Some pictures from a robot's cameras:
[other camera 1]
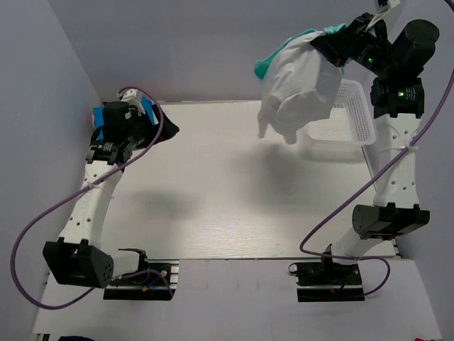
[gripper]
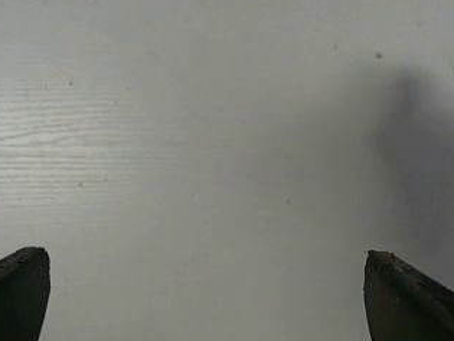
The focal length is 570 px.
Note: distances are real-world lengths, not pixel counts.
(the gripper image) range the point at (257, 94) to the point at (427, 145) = 0.209 metres
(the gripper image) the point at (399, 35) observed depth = 0.590 metres
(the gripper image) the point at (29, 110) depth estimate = 0.397 metres
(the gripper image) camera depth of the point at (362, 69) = 0.557 metres
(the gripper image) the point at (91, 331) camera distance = 0.396 metres
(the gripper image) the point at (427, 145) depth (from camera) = 0.589 metres
